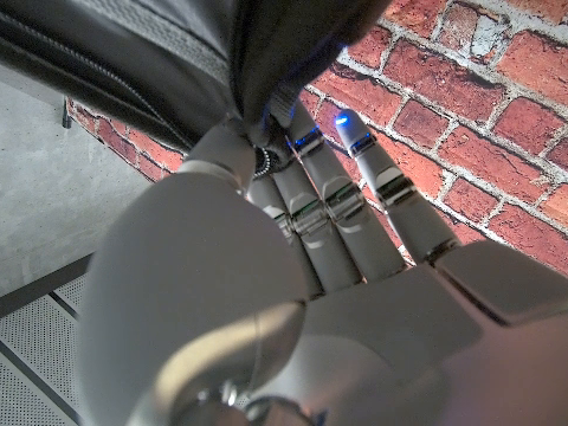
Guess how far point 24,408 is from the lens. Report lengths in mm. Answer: around 945 millimetres
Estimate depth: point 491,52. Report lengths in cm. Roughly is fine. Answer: around 37 centimetres
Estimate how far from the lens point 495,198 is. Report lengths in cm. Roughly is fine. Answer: around 43 centimetres
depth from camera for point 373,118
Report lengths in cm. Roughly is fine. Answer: around 49 centimetres
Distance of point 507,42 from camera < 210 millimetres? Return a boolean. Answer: false
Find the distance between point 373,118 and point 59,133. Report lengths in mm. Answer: around 1017 millimetres
